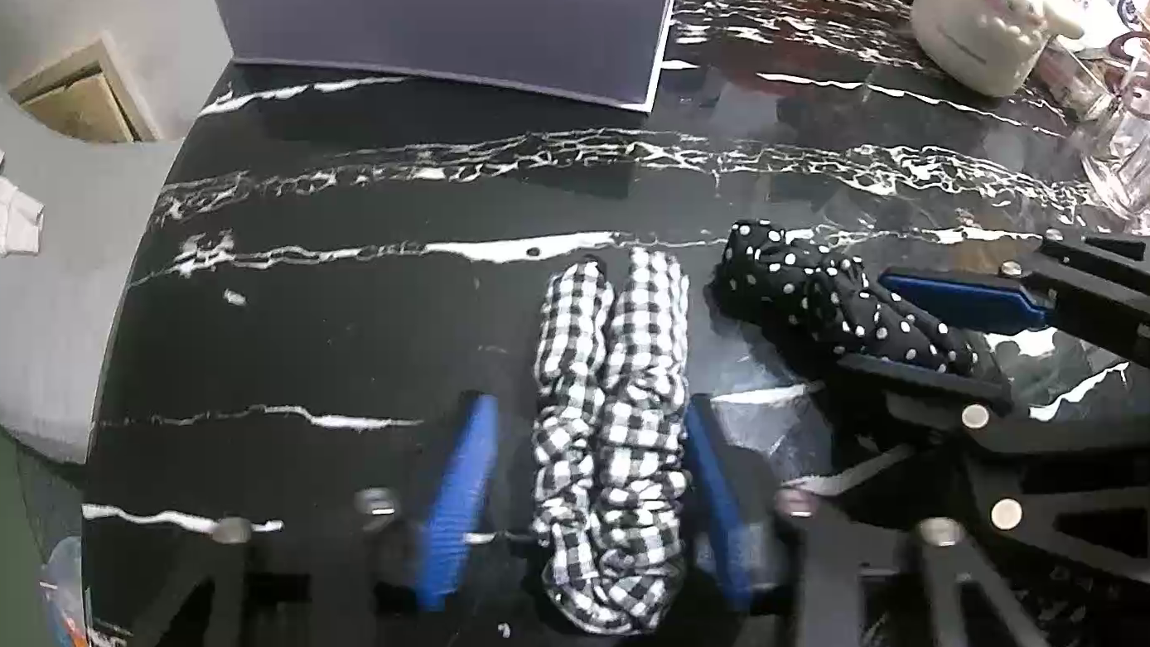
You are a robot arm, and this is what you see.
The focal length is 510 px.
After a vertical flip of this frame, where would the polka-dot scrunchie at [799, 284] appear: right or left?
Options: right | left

right

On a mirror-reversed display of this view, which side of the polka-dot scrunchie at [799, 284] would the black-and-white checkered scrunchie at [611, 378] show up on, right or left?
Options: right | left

right

